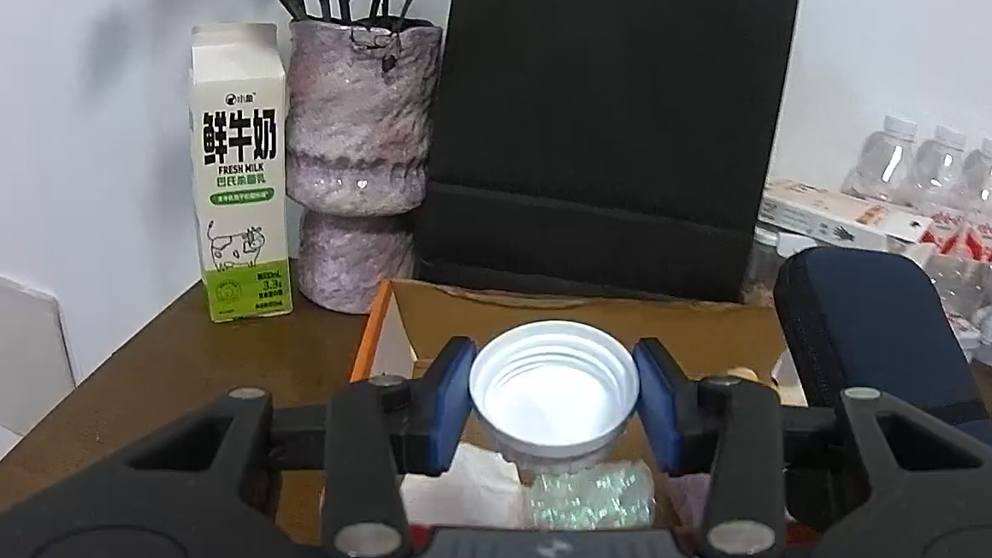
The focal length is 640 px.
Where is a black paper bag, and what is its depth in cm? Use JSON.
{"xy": [611, 115], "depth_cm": 45.8}
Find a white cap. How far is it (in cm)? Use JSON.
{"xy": [553, 390], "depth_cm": 13.1}
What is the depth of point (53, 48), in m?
0.573
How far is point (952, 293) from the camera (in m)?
0.548
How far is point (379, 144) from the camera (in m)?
0.463
